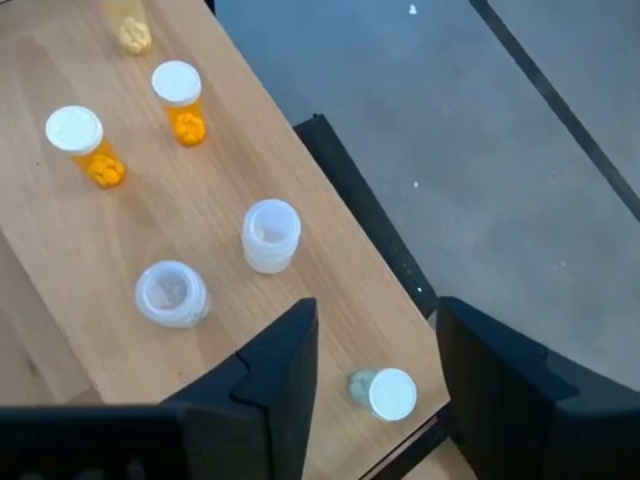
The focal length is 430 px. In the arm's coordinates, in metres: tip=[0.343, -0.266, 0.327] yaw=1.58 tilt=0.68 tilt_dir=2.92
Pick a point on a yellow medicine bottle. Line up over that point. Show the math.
Yellow medicine bottle: pixel (72, 127)
Where the gripper would land: (307, 350)
Error right in the image ≈ -0.136 m
Error up in the image ≈ 0.109 m
Image right, in the arm's axes = (cos(yaw), sin(yaw)) = (cos(1.58), sin(1.58)) = (-0.009, 1.000)
Image up, in the arm's axes = (-sin(yaw), cos(yaw)) = (-1.000, -0.009)
Move = error right × image right + error up × image up = -0.136 × (-0.009, 1.000) + 0.109 × (-1.000, -0.009) = (-0.108, -0.137) m
New position = tip + move = (0.343, -0.266) + (-0.108, -0.137) = (0.235, -0.403) m
Length of the move = √((-0.108)² + (-0.137)²) = 0.174 m
Lined up to begin with (within 0.02 m)? 0.174 ≥ 0.02, so no
